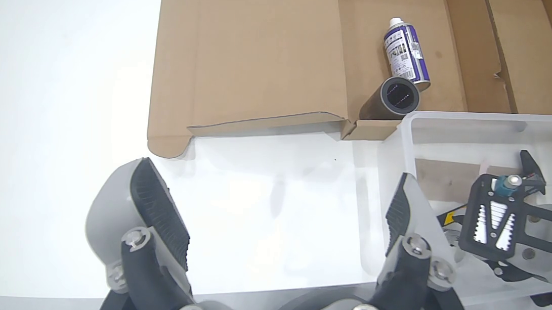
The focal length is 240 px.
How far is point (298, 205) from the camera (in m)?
0.33
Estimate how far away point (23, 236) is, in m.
0.31
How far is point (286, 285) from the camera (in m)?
0.31
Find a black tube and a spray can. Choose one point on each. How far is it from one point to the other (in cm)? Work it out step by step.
Black tube: at (396, 98), depth: about 30.6 cm
Spray can: at (403, 50), depth: about 33.1 cm
Difference in the image plane: about 7.8 cm
Depth difference = 33.1 - 30.6 = 2.5 cm
Total distance = sqrt(difference in the image plane^2 + depth difference^2) = sqrt(7.8^2 + 2.5^2) = 8.2 cm
